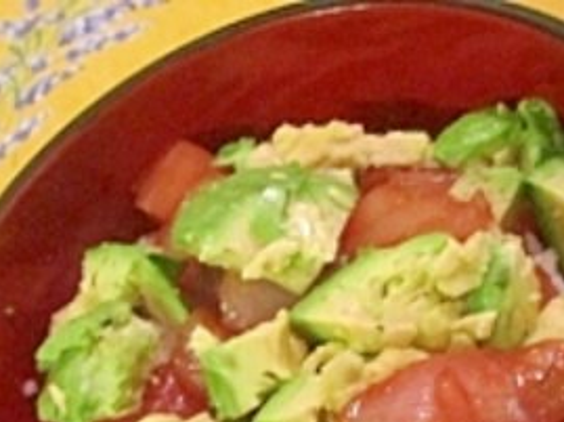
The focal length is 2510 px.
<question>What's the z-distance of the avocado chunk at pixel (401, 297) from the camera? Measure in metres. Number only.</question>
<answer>0.422</answer>
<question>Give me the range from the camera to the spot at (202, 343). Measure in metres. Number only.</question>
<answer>0.436</answer>
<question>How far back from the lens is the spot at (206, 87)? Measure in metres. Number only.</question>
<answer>0.473</answer>
